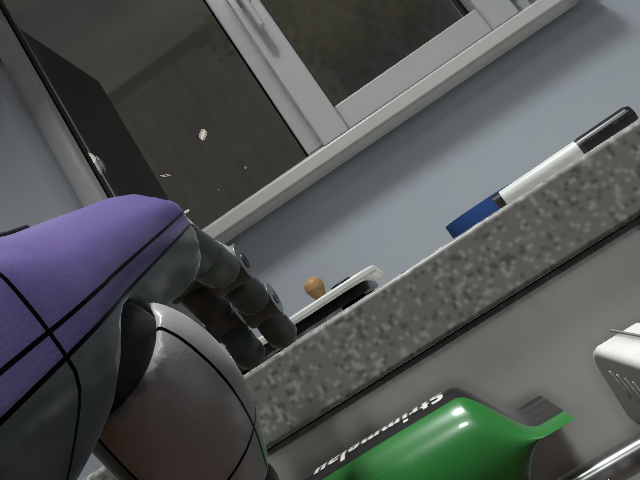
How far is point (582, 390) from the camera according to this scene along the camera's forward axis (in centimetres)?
23.3

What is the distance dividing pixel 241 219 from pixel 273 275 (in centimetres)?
12.6

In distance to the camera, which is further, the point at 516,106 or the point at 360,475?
the point at 516,106

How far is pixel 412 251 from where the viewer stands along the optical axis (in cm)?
85.7

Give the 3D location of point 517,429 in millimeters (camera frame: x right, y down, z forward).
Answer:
(80, 77, 189)

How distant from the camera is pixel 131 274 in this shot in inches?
3.59

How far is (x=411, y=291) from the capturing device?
0.244 meters

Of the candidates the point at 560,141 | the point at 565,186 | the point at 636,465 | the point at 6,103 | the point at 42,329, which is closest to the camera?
the point at 42,329

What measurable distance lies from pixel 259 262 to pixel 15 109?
2.264 feet

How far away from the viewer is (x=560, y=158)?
0.427 m

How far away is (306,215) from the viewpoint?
0.895m

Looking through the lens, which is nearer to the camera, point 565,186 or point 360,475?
point 360,475

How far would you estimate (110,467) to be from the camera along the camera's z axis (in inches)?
3.36

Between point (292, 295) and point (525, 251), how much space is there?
26.59 inches

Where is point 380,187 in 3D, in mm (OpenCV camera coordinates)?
(114, -99, 877)

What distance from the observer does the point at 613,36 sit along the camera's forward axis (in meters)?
0.833

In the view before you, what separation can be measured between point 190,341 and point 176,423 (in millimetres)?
15

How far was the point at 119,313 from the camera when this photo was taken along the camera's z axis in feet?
0.264

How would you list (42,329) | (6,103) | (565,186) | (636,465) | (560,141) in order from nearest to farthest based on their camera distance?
(42,329)
(636,465)
(565,186)
(560,141)
(6,103)

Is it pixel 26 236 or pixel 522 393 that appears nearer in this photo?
pixel 26 236

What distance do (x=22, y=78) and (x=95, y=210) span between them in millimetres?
1276

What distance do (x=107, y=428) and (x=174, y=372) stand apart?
0.046 feet

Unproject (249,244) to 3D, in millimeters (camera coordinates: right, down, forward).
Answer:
(-137, 9, 909)
